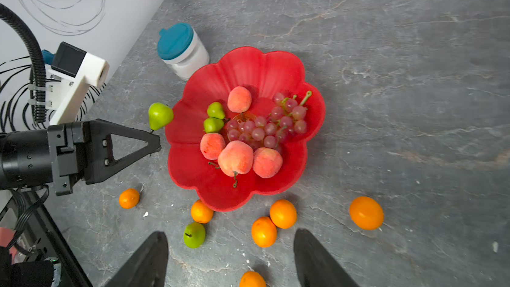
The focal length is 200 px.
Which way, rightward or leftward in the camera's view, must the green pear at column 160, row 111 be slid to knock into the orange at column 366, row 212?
rightward

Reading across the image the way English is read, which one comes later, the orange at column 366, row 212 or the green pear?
the orange

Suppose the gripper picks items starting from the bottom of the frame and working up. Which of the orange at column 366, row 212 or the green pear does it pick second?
the green pear

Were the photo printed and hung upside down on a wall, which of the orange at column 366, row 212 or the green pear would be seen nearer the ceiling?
the orange

